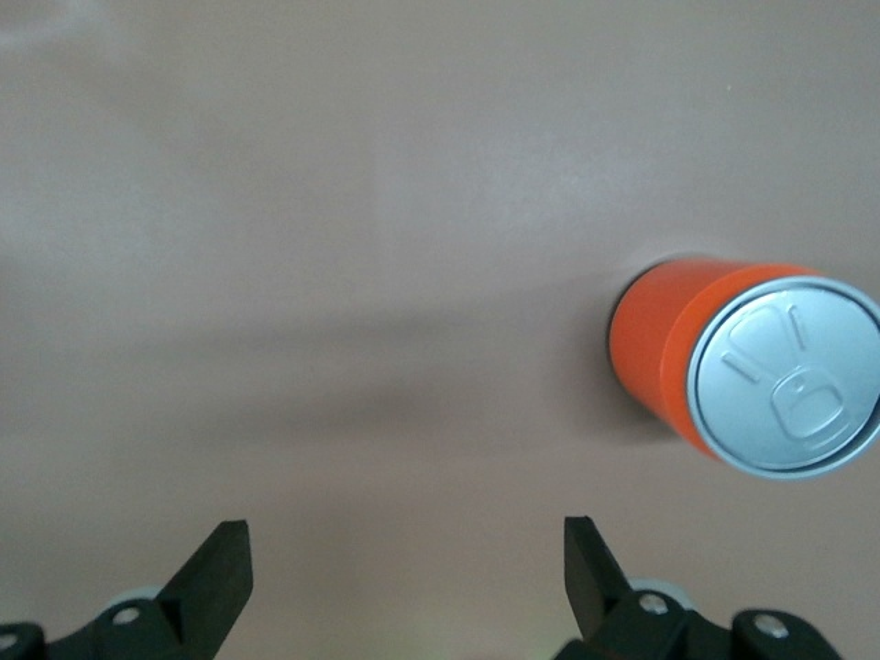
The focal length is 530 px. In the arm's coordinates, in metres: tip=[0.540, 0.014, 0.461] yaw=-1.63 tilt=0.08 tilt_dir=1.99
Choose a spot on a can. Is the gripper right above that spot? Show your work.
Can: pixel (752, 358)
Where the gripper would land: (457, 322)
Offset right in the picture ~ 0.240 m
Offset up in the picture ~ -0.004 m
Picture right, in the arm's axes = (cos(yaw), sin(yaw)) = (cos(-1.63), sin(-1.63)) = (-0.059, -0.998)
Picture up, in the arm's axes = (-sin(yaw), cos(yaw)) = (0.998, -0.059)
Move = offset right * picture right + offset up * picture up = 0.240 * (-0.059, -0.998) + (-0.004) * (0.998, -0.059) = (-0.018, -0.239) m
Goal = tip + move = (0.540, 0.014) + (-0.018, -0.239) = (0.522, -0.225) m
Distance to move = sqrt((-0.018)**2 + (-0.239)**2) = 0.240 m
Lined up (within 0.02 m)? 0.240 >= 0.02, so no
